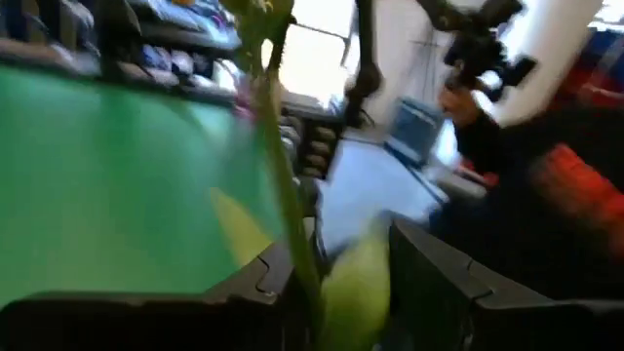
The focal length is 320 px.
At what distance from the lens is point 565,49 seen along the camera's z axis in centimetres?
244.3

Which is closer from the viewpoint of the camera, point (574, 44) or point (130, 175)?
point (130, 175)

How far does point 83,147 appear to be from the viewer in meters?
0.483

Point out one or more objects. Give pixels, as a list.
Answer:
- pale leaf [356,292]

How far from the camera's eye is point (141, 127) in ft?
1.948

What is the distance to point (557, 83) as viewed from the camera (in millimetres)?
2554

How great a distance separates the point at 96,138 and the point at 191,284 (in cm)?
33.8

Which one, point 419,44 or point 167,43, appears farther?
point 419,44

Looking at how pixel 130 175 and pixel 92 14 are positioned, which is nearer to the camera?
pixel 130 175

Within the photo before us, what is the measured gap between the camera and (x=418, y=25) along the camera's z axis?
325.8cm

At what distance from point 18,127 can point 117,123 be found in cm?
13.6

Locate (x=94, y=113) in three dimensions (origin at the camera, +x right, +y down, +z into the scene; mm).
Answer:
(-409, -120, 579)

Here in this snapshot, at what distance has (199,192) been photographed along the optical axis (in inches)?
18.90

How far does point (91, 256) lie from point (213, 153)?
299 millimetres

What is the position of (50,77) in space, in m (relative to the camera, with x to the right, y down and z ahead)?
(-0.550, -0.210, 0.649)

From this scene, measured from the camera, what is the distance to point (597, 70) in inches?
96.09

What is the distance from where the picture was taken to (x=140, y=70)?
76.5 centimetres

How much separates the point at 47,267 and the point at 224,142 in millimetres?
387
